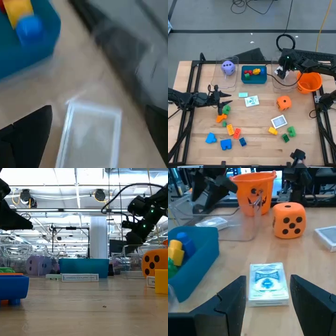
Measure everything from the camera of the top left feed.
**Question:** State how much farther from the camera pixel x=165, y=88 is than the flat card seen at x=89, y=135. Give it in centimetres. Reply in plain English.
**Answer:** 6 centimeters more distance.

**Question:** how far is the flat card seen at x=89, y=135 from pixel x=24, y=31 in real life
Give it in centimetres. Reply in plain English.
**Answer:** I get 13 centimeters.

**Question:** depth from camera for pixel x=24, y=31
Give it in centimetres. Reply in plain English.
**Answer:** Pixel x=24, y=31 sits about 15 centimeters away.

**Question:** Say the depth of pixel x=114, y=95. Give it in centimetres. Reply in plain English.
**Answer:** It's about 21 centimeters away.

**Question:** Pick the farther one: pixel x=44, y=13 or pixel x=124, y=63. Reply in plain English.
**Answer:** Pixel x=124, y=63 is further.

**Question:** Distance between pixel x=124, y=63 and pixel x=165, y=88 please
Give it in centimetres. Reply in plain English.
**Answer:** About 8 centimeters.

**Question:** In terms of distance from the camera, does pixel x=111, y=27 exceed pixel x=87, y=78? (yes/no)
**Answer:** Yes.

